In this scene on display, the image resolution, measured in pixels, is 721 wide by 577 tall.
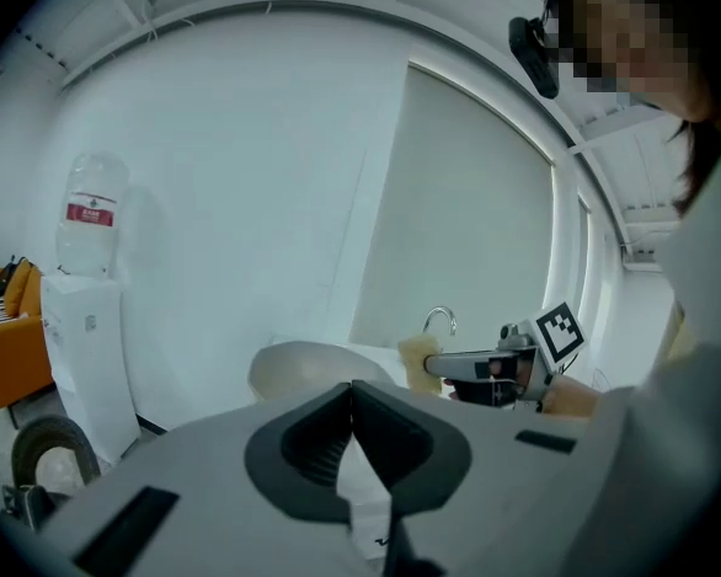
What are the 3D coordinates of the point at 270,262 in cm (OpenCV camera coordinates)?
(-30.4, -8.8, 58.4)

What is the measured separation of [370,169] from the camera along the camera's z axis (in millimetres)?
632

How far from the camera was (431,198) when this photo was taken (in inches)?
33.02

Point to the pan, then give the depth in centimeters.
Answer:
(308, 367), 46.5 centimeters

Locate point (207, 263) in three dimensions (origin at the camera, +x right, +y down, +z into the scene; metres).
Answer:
(-0.536, -0.088, 0.534)

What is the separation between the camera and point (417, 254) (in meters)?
0.84

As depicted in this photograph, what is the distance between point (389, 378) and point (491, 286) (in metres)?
0.90

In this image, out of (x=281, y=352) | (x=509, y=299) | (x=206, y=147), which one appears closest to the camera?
(x=281, y=352)

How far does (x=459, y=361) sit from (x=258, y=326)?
0.61m

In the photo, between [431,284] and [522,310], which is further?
[522,310]

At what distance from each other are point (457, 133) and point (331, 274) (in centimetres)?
112.3

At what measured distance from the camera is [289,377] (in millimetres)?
420

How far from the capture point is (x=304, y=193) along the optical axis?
59.0cm

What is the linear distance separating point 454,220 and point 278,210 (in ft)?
2.70

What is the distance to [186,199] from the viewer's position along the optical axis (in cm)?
49.3

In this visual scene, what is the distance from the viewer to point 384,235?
80.0 cm

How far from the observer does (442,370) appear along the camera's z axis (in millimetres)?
207

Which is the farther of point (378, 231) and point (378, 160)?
point (378, 231)
